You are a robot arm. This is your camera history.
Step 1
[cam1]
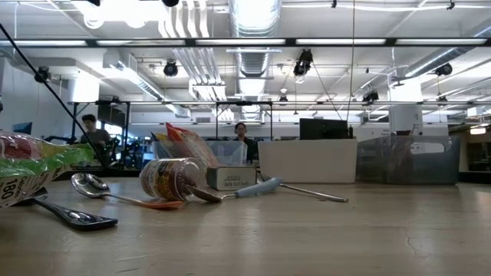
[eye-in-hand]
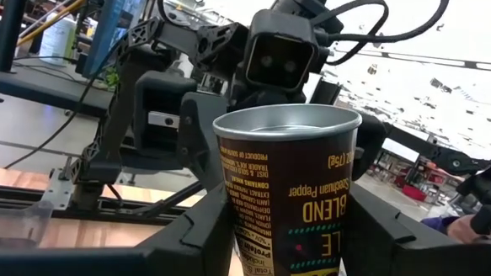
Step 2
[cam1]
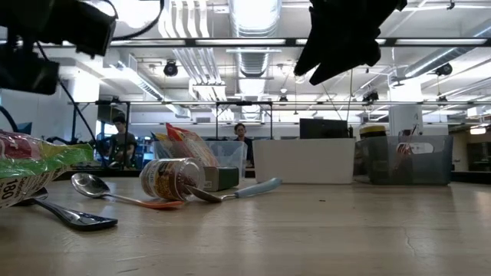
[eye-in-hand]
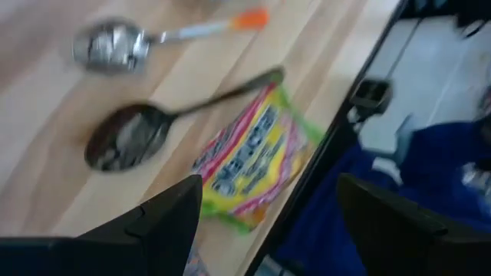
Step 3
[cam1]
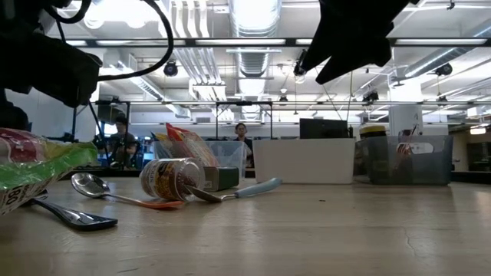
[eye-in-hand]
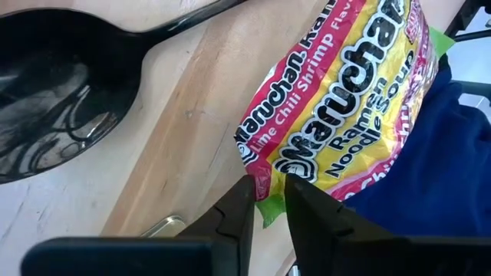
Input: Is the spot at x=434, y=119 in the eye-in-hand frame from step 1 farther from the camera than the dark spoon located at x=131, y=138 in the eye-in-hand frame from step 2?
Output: Yes.
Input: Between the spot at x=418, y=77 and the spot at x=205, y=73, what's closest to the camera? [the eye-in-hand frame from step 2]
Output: The spot at x=205, y=73.
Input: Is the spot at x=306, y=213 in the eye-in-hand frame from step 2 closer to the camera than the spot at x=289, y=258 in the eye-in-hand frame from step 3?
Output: No.
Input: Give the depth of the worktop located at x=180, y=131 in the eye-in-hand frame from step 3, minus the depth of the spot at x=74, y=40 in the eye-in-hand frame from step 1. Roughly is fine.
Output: -106cm.
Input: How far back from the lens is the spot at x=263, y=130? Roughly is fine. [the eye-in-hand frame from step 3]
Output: 10cm.
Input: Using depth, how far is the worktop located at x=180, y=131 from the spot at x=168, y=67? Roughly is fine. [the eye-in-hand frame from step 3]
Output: 3cm.
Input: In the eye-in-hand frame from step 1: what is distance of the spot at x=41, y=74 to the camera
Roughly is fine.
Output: 102cm.
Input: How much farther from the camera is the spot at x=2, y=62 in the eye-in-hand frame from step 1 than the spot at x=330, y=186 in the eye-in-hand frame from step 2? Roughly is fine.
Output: 28cm.
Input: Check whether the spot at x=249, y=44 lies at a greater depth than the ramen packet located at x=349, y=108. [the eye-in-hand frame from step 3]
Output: Yes.
